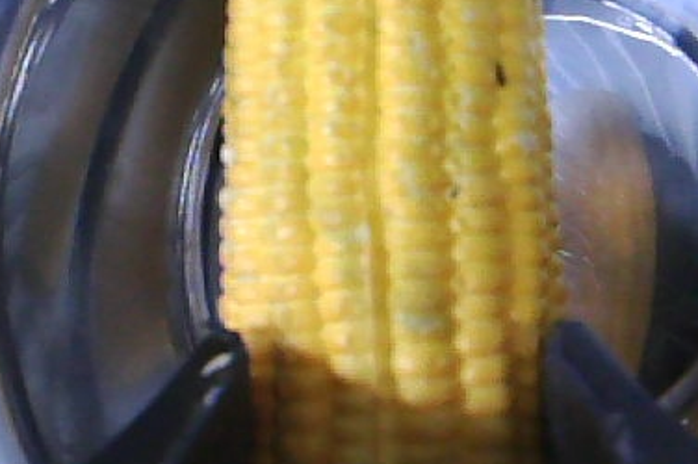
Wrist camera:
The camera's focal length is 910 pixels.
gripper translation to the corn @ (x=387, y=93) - Left 0.1 cm, up 3.8 cm, forward 0.8 cm
